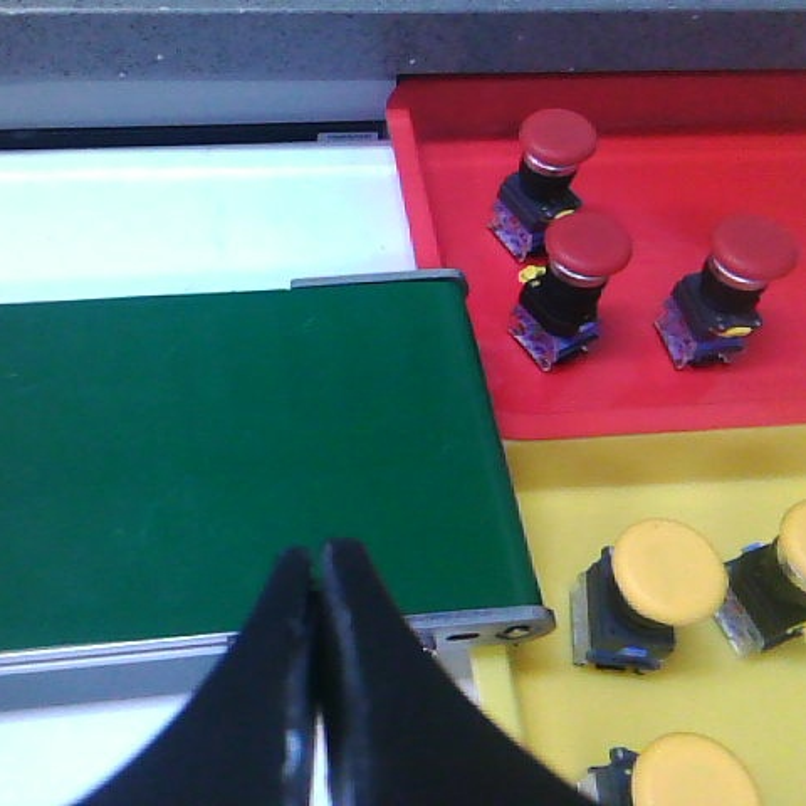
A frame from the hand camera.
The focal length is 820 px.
What would it take, sideways and vertically, for the arm to point at the yellow tray seen at (697, 672)? I need it in centimeters. Answer in a sentence.
Answer:
The alignment correction needed for the yellow tray seen at (697, 672) in the gripper's frame is 15 cm right and 16 cm down.
If we only count the gripper's forward direction, how far is the red tray seen at (655, 234) from the fingertips? I need it in centimeters. Answer in a sentence.
Answer:
Along the gripper's pointing direction, the red tray seen at (655, 234) lies ahead of the fingertips by 38 cm.
Is the yellow tray seen at (697, 672) beyond where the jaws end up after a 9 cm advance along their pointing direction?
Answer:
Yes
The green belt seen at (118, 455): how far in front of the fingers, along the direction the hand points? I need it in centimeters. Answer in a sentence.
Answer:
Ignoring sideways offset, the green belt seen at (118, 455) is ahead of the fingertips along the gripper's pointing direction by 19 cm.
